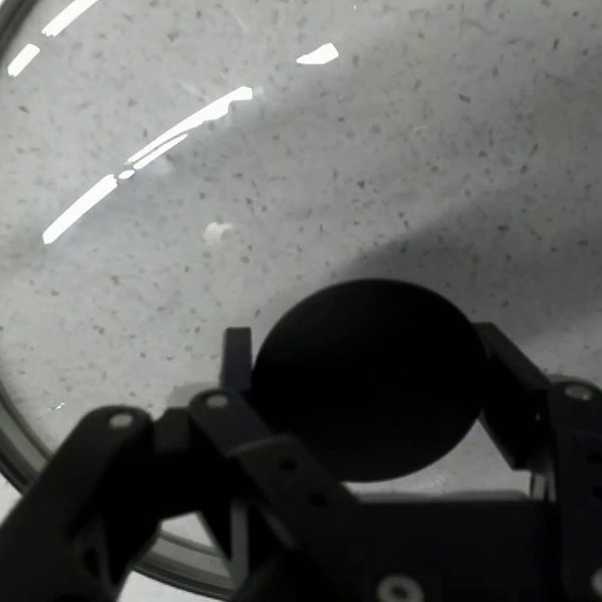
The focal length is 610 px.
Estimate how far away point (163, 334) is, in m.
0.219
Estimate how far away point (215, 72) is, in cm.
18.4
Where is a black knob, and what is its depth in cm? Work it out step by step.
Location: (373, 392)
Opposite edges: (290, 309), (458, 442)
Size in the image = sqrt((458 - 290)^2 + (442 - 309)^2) = 214 px
Physical size ≈ 5.3 cm
Depth = focal length * physical size / size in the image = 610 * 5.3 / 214 = 15.1 cm
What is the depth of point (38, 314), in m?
0.216
